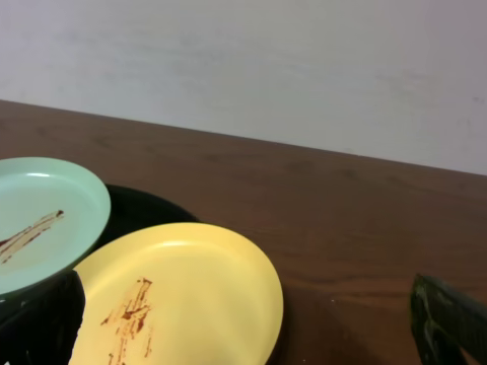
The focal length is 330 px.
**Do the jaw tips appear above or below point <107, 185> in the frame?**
below

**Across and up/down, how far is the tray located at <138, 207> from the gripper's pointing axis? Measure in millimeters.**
left by 121 and down by 115

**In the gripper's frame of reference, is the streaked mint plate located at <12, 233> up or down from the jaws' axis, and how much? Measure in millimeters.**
down by 109

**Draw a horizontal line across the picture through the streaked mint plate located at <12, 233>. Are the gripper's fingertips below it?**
yes

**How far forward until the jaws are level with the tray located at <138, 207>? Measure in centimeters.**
26

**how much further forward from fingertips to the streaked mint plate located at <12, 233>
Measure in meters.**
0.20

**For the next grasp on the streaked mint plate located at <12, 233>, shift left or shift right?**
left

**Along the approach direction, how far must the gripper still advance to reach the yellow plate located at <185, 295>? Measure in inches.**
5

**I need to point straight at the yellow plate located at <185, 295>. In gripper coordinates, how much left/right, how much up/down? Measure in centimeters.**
left by 5 and down by 13

